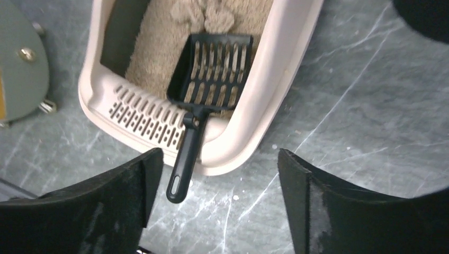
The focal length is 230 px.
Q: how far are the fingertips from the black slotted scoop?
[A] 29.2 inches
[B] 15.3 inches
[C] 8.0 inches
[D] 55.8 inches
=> C
